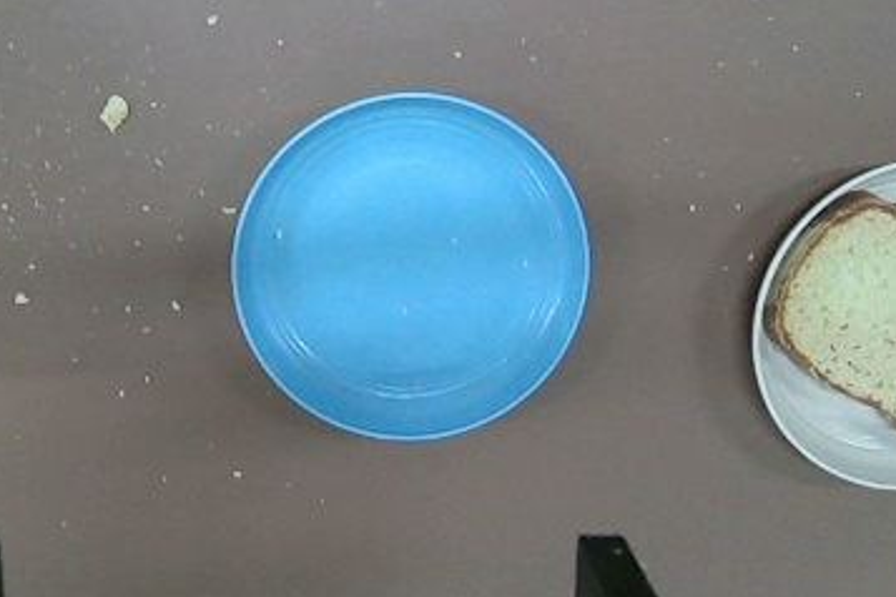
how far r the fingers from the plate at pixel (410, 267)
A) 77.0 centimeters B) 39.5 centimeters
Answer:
B
